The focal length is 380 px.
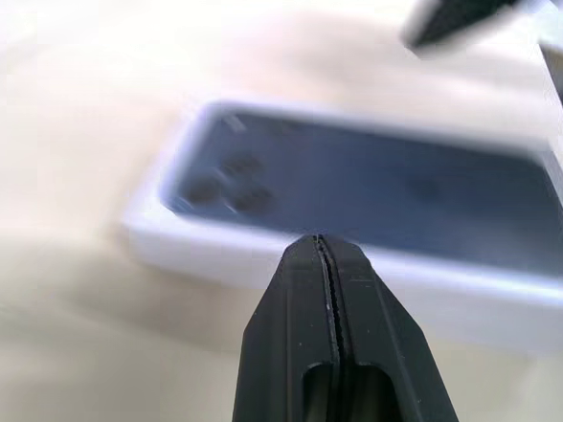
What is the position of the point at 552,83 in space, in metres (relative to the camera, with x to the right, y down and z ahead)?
(0.261, -0.123, 0.360)

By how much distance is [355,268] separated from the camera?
0.246 ft

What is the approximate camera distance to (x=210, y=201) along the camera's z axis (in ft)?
0.428

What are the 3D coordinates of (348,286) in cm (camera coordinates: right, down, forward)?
(1.2, 1.4, 7.0)

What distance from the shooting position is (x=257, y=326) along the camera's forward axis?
0.066 metres

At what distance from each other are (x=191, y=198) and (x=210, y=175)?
0.011m

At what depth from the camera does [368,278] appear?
7.2 centimetres

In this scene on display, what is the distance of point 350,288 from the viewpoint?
0.227 feet

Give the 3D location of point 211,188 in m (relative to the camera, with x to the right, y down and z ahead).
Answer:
(-0.025, -0.008, 0.133)

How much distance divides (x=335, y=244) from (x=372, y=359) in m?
0.032

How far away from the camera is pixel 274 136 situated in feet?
0.498

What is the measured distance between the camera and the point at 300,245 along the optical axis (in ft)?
0.283

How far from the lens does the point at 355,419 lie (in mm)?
62

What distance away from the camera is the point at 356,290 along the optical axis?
69 mm
